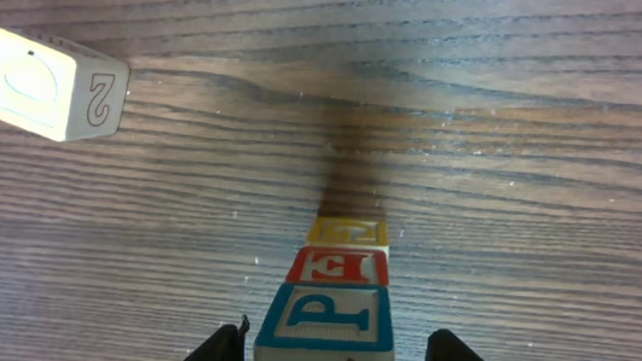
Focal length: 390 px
- which direction should the robot hand go, and how much, to face the white turtle-pictured cube at <323, 341> straight on
A rough figure will do. Say it as you would aloud.
- Zero centimetres left, one centimetre up.
- Find the depth of the white turtle-pictured cube at <323, 341>. A rough figure will do. Say it as you would aloud.
- Eight centimetres.
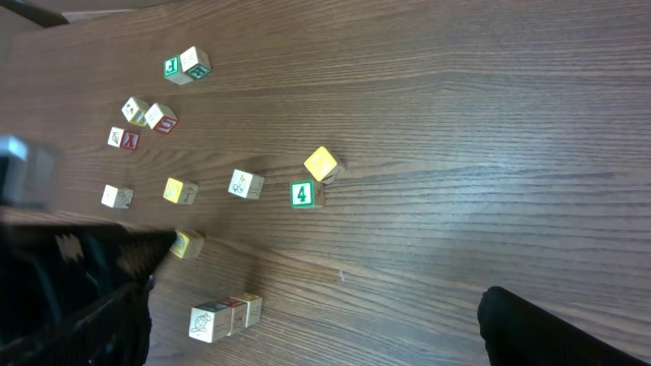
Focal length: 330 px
- Find the depth of the yellow cube at <323, 166>. A rough figure will do. Say it as you would aloud.
- Thirty-seven centimetres.
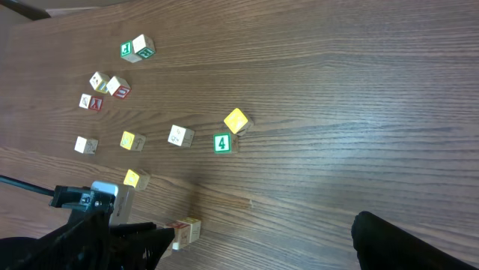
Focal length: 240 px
- Find the depth of the white turtle-pictured cube at <180, 138>. A rough figure will do. Say it as you would aloud.
- Forty-one centimetres.
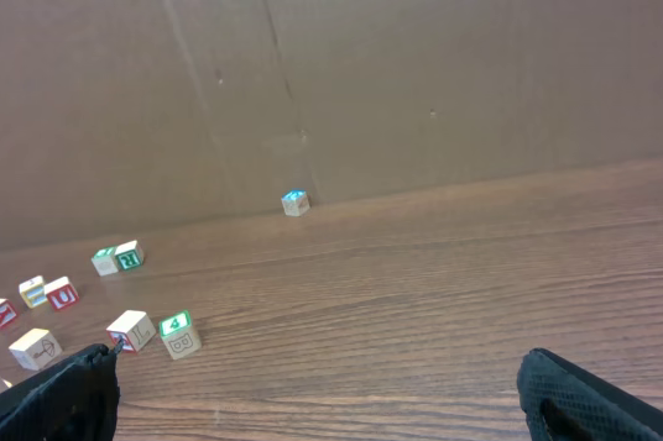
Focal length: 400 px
- Find the depth of the green-numbered cube at <178, 332>. A rough figure will do. Say it as you would aloud.
- Thirty-eight centimetres.
